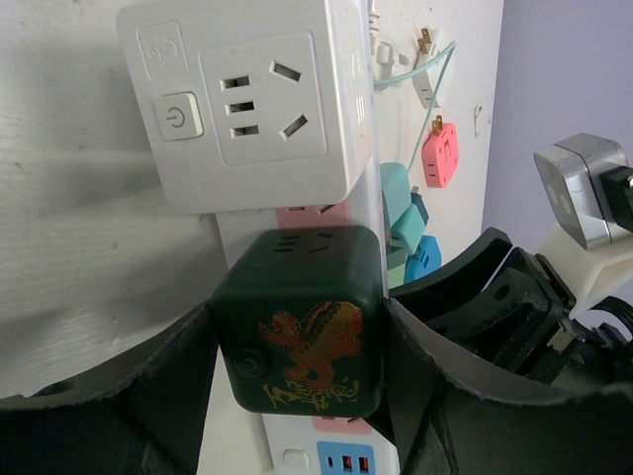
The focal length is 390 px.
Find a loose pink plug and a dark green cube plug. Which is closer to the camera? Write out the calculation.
Loose pink plug: at (442, 155), depth ≈ 40.8 cm
Dark green cube plug: at (297, 297), depth ≈ 11.8 cm
Depths: 11.8 < 40.8
Answer: dark green cube plug
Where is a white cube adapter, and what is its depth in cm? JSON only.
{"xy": [247, 99], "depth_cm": 11.2}
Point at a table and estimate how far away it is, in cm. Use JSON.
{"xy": [89, 247], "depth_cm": 15.1}
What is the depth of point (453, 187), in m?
0.499
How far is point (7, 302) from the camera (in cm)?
13.2
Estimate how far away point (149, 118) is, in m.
0.119
